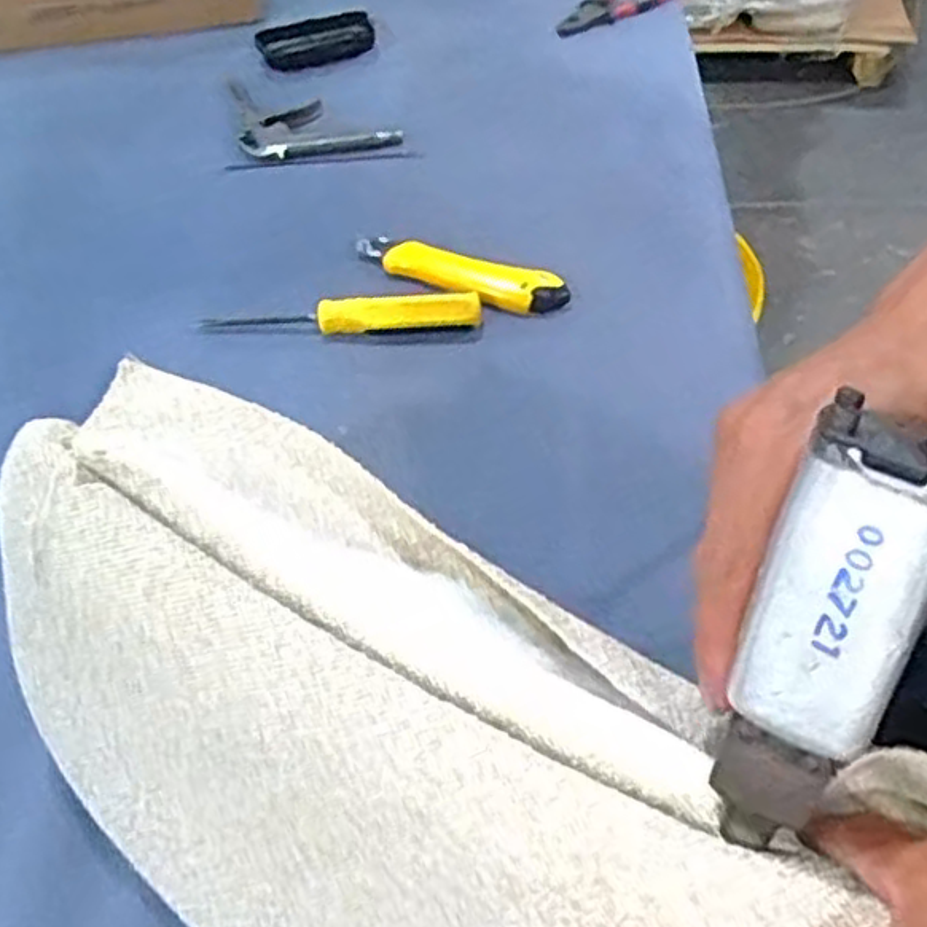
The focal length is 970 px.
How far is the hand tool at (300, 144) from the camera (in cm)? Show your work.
Edges: (240, 149), (401, 132)
Actual size across the view ≈ 14.4 cm
Size in pixels = √((401 - 240)² + (149 - 132)²) = 162 px
Depth = focal length × actual size / size in pixels = 970 × 14.4 / 162 = 86.2 cm
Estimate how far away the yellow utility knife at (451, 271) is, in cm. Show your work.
Edges: (358, 252), (570, 301)
Actual size across the view ≈ 16.4 cm
Size in pixels = √((570 - 358)² + (301 - 252)²) = 218 px
Depth = focal length × actual size / size in pixels = 970 × 16.4 / 218 = 73.0 cm
